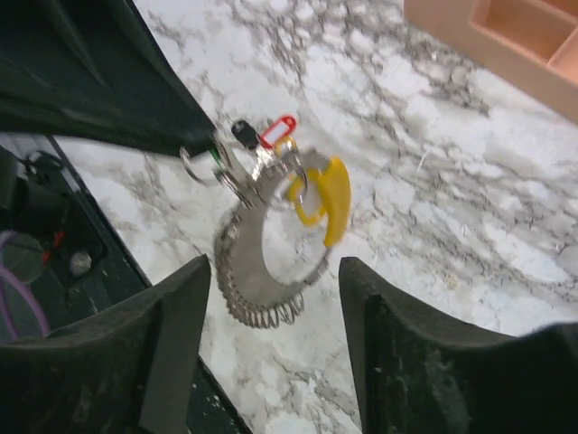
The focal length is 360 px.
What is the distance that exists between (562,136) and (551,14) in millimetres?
104

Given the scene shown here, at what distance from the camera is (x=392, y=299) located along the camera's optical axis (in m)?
0.10

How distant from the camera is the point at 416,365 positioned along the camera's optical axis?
0.207 feet

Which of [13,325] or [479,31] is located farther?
[13,325]

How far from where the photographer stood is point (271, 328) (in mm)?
351

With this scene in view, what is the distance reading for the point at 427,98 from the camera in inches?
14.51

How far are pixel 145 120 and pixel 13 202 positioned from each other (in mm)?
364

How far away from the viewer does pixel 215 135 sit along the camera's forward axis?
0.13 metres

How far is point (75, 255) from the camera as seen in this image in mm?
436

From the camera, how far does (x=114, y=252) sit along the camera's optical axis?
42.9 centimetres

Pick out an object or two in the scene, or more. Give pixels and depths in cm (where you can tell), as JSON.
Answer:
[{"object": "keyring", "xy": [257, 272]}, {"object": "yellow band", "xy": [330, 199]}, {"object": "red-tagged key", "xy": [280, 130], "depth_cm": 40.2}, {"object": "black key", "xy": [244, 134], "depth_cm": 41.6}]

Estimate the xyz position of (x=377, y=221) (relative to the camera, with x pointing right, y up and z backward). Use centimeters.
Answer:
(8.6, -0.3, -35.0)

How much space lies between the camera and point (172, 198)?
426 mm

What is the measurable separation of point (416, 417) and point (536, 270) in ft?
0.98

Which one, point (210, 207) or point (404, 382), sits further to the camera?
point (210, 207)

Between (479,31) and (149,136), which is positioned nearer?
(149,136)

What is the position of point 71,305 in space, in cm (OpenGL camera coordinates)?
(-26.3, -10.4, -42.3)

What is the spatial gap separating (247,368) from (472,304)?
21.7cm
